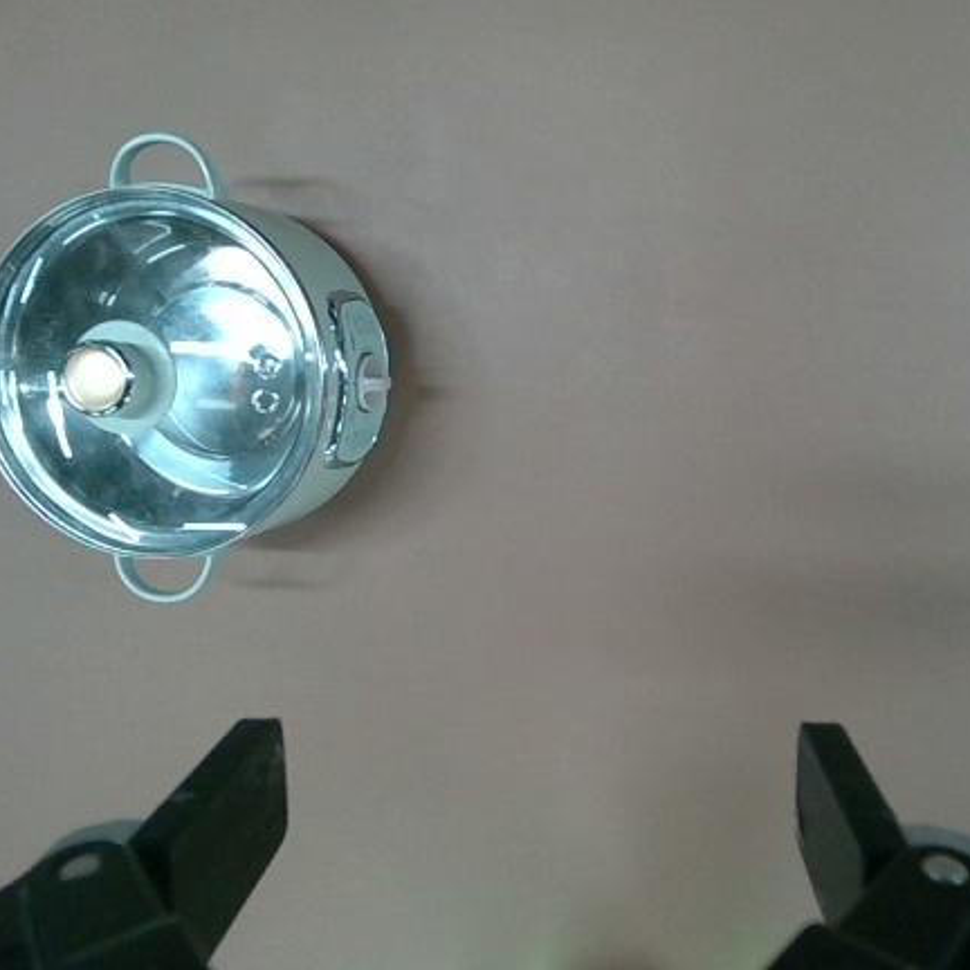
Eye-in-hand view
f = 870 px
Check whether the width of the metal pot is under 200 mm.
nope
